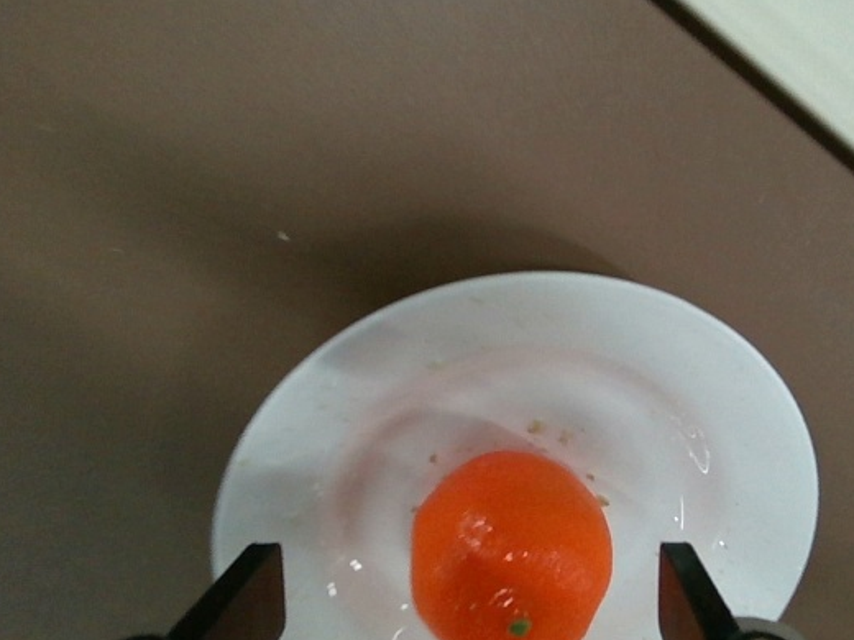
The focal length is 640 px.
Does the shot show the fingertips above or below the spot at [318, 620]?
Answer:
above
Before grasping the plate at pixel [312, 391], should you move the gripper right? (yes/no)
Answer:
no
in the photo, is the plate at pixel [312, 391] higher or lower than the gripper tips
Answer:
higher
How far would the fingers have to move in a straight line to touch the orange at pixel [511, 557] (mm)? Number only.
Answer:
34
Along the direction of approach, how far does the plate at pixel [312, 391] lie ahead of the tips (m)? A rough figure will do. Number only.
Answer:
0.05
